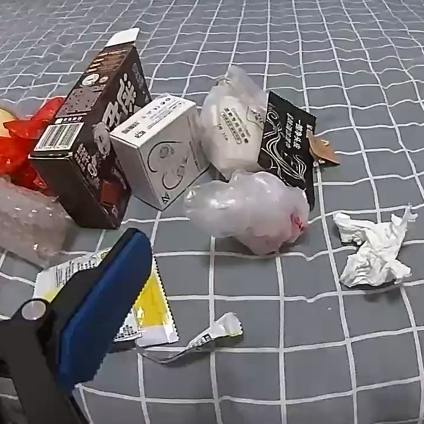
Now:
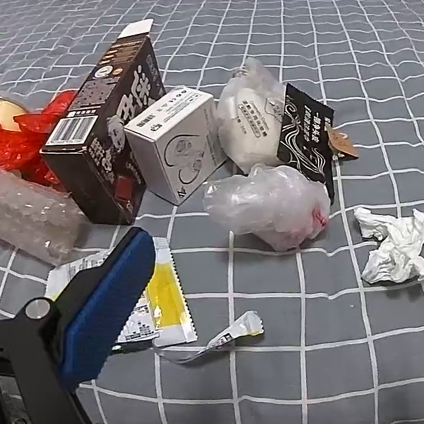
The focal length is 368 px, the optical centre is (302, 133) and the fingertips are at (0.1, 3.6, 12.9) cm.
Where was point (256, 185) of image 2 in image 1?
[235, 191]
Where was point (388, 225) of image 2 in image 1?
[366, 230]
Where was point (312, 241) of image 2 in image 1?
[291, 245]
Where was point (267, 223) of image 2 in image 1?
[246, 227]
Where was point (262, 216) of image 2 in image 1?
[240, 221]
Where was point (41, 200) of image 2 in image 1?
[30, 204]
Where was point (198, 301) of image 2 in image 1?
[180, 303]
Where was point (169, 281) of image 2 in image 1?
[152, 283]
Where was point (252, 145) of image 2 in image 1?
[234, 151]
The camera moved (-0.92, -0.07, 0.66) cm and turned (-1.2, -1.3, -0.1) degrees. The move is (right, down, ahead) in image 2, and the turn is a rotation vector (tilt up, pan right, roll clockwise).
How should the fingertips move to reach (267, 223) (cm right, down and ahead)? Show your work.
Same point in image 1: (246, 227)
Lens distortion: too large to triangulate
Estimated depth ≈ 23.2 cm
Right of the camera = (x − centre x) × depth ÷ focal length = (267 − 302) × 23.2 ÷ 368 = -2.2 cm
Down from the camera = (y − centre y) × depth ÷ focal length = (223 − 133) × 23.2 ÷ 368 = 5.7 cm
From the fingertips = (right, down, depth) − fingertips = (-2.2, 5.7, 23.2) − (0.1, 3.6, 12.9) = (-2.3, 2.1, 10.3) cm
Between the fingers? no
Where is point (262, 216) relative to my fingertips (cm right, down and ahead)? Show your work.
Same point in image 1: (240, 221)
Lens distortion: too large to triangulate
Estimated depth ≈ 22.9 cm
Right of the camera = (x − centre x) × depth ÷ focal length = (262 − 302) × 22.9 ÷ 368 = -2.5 cm
Down from the camera = (y − centre y) × depth ÷ focal length = (216 − 133) × 22.9 ÷ 368 = 5.2 cm
From the fingertips = (right, down, depth) − fingertips = (-2.5, 5.2, 22.9) − (0.1, 3.6, 12.9) = (-2.6, 1.6, 10.0) cm
Between the fingers? no
